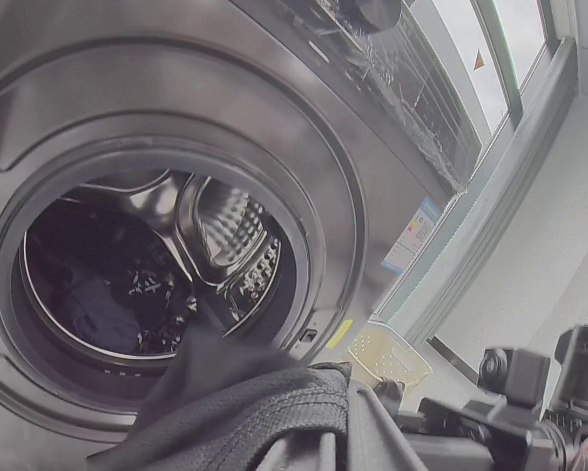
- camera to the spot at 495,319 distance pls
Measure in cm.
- 194.6 cm
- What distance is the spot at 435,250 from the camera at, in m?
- 1.932 m
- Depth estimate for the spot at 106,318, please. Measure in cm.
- 34.1 cm
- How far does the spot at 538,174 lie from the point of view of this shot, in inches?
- 74.2 in
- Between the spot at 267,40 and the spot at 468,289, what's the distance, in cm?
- 261.3 cm
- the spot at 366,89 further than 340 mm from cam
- no
